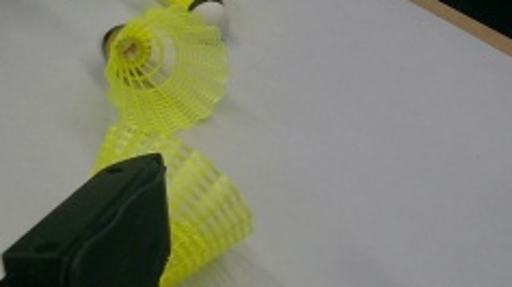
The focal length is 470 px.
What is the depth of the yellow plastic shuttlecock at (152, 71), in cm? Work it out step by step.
Actual span ≈ 6.2 cm
Edges: (106, 71), (227, 71)
Apparent span = 227 − 106 = 121 px
Depth = focal length × actual span / apparent span = 470 × 6.2 / 121 = 24.1 cm
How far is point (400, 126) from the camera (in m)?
0.298
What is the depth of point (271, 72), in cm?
31.4
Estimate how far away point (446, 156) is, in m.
0.283
